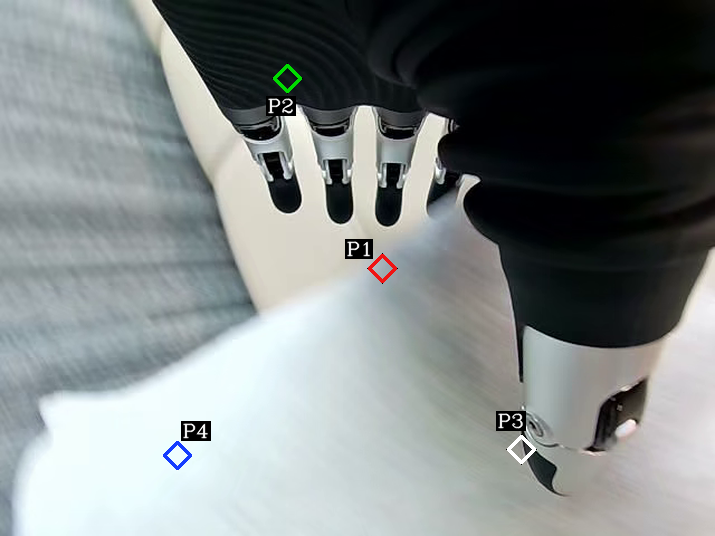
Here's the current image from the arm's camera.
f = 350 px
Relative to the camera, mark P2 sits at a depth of 82 mm.
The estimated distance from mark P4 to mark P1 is 141 mm.
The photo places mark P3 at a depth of 138 mm.
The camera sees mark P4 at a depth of 179 mm.
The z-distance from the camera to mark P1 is 170 mm.
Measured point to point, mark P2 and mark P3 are 148 mm apart.
